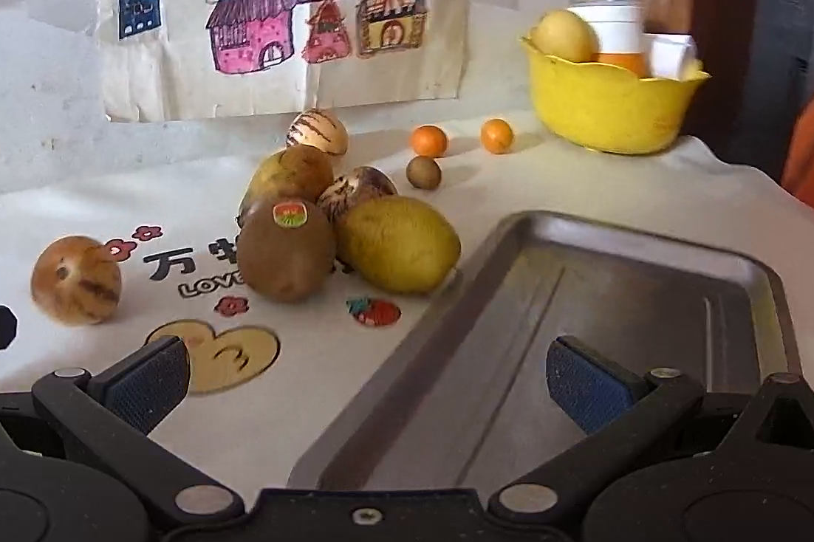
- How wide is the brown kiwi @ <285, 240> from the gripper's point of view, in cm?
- 5cm
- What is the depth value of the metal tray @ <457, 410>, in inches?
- 9in
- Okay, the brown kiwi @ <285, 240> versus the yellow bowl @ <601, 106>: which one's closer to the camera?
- The brown kiwi
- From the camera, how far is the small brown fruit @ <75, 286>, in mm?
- 253mm
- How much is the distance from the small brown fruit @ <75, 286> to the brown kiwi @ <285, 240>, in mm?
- 114mm
